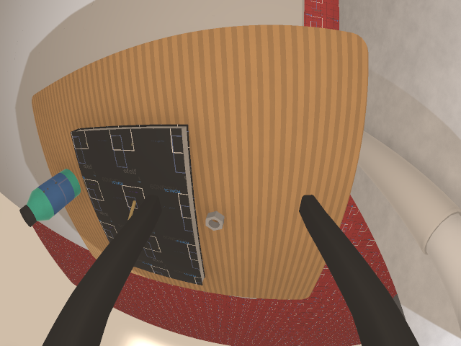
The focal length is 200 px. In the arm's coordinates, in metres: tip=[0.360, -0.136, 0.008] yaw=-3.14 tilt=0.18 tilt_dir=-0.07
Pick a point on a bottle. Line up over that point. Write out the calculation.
Bottle: at (50, 197)
Spot straight below the gripper: (242, 166)
Offset right in the image ≈ -0.262 m
Offset up in the image ≈ -0.041 m
Image right, in the arm's axes = (cos(yaw), sin(yaw)) = (cos(-3.14), sin(-3.14)) = (-1.000, -0.002)
Image up, in the arm's axes = (-sin(yaw), cos(yaw)) = (0.002, -1.000)
Move = offset right × image right + offset up × image up = -0.262 × (-1.000, -0.002) + (-0.041) × (0.002, -1.000) = (0.262, 0.042) m
Target = tip + move = (0.360, -0.136) + (0.262, 0.042) = (0.622, -0.094) m
Distance to move = √(0.262² + 0.042²) = 0.265 m
Already lined up (within 0.02 m)? 0.265 ≥ 0.02, so no
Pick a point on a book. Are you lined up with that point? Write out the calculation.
Book: at (139, 174)
Spot straight below the gripper: (242, 166)
Offset right in the image ≈ -0.108 m
Offset up in the image ≈ -0.010 m
Image right, in the arm's axes = (cos(yaw), sin(yaw)) = (cos(-3.14), sin(-3.14)) = (-1.000, -0.002)
Image up, in the arm's axes = (-sin(yaw), cos(yaw)) = (0.002, -1.000)
Move = offset right × image right + offset up × image up = -0.108 × (-1.000, -0.002) + (-0.010) × (0.002, -1.000) = (0.108, 0.010) m
Target = tip + move = (0.360, -0.136) + (0.108, 0.010) = (0.468, -0.126) m
Distance to move = √(0.108² + 0.010²) = 0.108 m
Lined up (within 0.02 m)? 0.108 ≥ 0.02, so no
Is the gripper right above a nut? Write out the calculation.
Nut: at (215, 224)
Spot straight below the gripper: (242, 166)
Offset right in the image ≈ -0.029 m
Offset up in the image ≈ -0.075 m
Image right, in the arm's axes = (cos(yaw), sin(yaw)) = (cos(-3.14), sin(-3.14)) = (-1.000, -0.002)
Image up, in the arm's axes = (-sin(yaw), cos(yaw)) = (0.002, -1.000)
Move = offset right × image right + offset up × image up = -0.029 × (-1.000, -0.002) + (-0.075) × (0.002, -1.000) = (0.029, 0.075) m
Target = tip + move = (0.360, -0.136) + (0.029, 0.075) = (0.389, -0.061) m
Distance to move = √(0.029² + 0.075²) = 0.080 m
Lined up (within 0.02 m)? 0.080 ≥ 0.02, so no
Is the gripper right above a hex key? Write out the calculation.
Hex key: at (132, 209)
Spot straight below the gripper: (242, 166)
Offset right in the image ≈ -0.130 m
Offset up in the image ≈ -0.058 m
Image right, in the arm's axes = (cos(yaw), sin(yaw)) = (cos(-3.14), sin(-3.14)) = (-1.000, -0.002)
Image up, in the arm's axes = (-sin(yaw), cos(yaw)) = (0.002, -1.000)
Move = offset right × image right + offset up × image up = -0.130 × (-1.000, -0.002) + (-0.058) × (0.002, -1.000) = (0.130, 0.058) m
Target = tip + move = (0.360, -0.136) + (0.130, 0.058) = (0.490, -0.078) m
Distance to move = √(0.130² + 0.058²) = 0.142 m
Lined up (within 0.02 m)? 0.142 ≥ 0.02, so no
